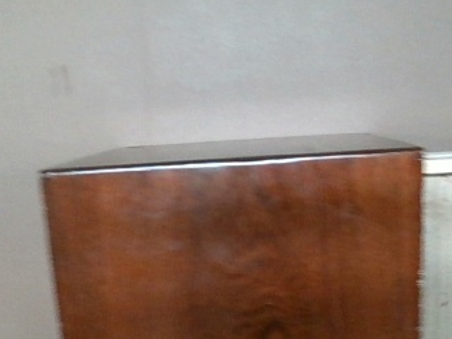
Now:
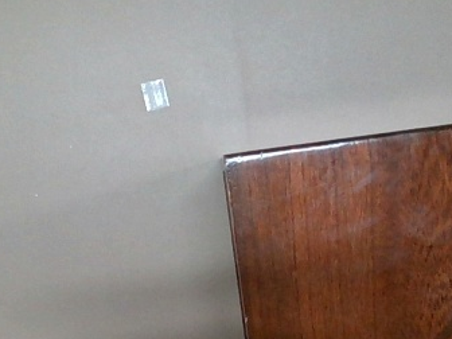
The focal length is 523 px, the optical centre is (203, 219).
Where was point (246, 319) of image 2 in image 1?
[61, 325]
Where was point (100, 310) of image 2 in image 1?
[6, 281]
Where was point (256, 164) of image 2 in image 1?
[68, 182]
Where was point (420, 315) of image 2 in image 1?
[222, 338]
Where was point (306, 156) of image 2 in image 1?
[114, 177]
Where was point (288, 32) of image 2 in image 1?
[192, 25]
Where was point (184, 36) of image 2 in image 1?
[89, 24]
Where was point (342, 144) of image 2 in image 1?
[151, 169]
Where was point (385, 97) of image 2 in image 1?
[287, 98]
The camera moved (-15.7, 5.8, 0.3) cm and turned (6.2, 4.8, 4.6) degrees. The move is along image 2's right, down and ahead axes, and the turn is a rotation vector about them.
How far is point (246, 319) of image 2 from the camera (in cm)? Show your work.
In image 1: (61, 325)
Lens distortion: small
Corrected for the turn = (61, 325) rotated by (-6.2, -4.8, -4.6) degrees = (20, 403)
Parallax in x = 20 - 246 = -226 px
Pixels from centre = 20 - 203 = -183 px
Depth = (focal length × move right - pixels from centre × move ahead) / parallax = (523 × (-15.7) - (-183) × 0.3) / (-226) = (-8211.1 - (-54.9)) / (-226) = -8156.2 / (-226) = 36.1 cm
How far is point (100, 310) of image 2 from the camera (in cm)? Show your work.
In image 1: (6, 281)
Lens distortion: small
Corrected for the turn = (6, 281) rotated by (-6.2, -4.8, -4.6) degrees = (-42, 361)
Parallax in x = -42 - 100 = -142 px
Pixels from centre = -42 - 203 = -245 px
Depth = (focal length × move right - pixels from centre × move ahead) / parallax = (523 × (-15.7) - (-245) × 0.3) / (-142) = (-8211.1 - (-73.5)) / (-142) = -8137.6 / (-142) = 57.3 cm
